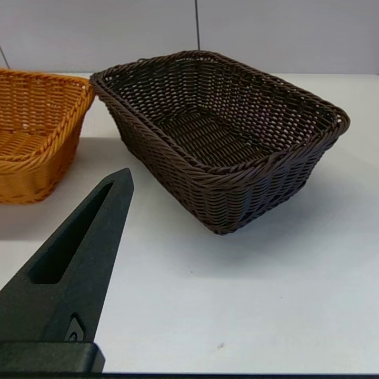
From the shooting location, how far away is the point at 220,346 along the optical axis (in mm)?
255

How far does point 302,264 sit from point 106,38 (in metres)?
0.59

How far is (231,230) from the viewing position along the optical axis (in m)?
0.34

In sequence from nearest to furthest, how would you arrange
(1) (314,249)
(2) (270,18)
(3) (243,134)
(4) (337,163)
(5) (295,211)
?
(1) (314,249), (5) (295,211), (4) (337,163), (3) (243,134), (2) (270,18)

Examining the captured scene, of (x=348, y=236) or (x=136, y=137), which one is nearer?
(x=348, y=236)

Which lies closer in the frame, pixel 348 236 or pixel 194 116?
pixel 348 236

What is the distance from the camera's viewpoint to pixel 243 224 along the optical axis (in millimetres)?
347

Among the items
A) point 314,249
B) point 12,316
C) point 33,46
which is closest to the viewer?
point 12,316

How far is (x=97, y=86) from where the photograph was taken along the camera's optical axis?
0.43 m

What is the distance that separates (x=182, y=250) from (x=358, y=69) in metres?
0.56

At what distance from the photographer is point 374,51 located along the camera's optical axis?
2.048 feet

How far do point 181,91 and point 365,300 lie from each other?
1.293ft

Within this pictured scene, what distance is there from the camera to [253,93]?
453 millimetres

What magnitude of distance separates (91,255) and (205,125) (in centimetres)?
44.4

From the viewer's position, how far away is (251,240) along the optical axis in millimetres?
339

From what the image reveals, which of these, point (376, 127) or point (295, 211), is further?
point (376, 127)

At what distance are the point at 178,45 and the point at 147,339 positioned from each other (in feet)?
1.88

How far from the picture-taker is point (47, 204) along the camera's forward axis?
421 millimetres

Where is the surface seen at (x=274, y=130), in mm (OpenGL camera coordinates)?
(111, 77, -434)

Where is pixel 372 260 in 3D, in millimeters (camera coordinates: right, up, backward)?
(171, -67, -299)

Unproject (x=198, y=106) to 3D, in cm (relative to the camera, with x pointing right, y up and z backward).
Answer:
(1.6, 13.4, -55.0)

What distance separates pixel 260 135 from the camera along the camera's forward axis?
0.46m

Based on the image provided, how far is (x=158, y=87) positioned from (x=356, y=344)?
0.42 metres
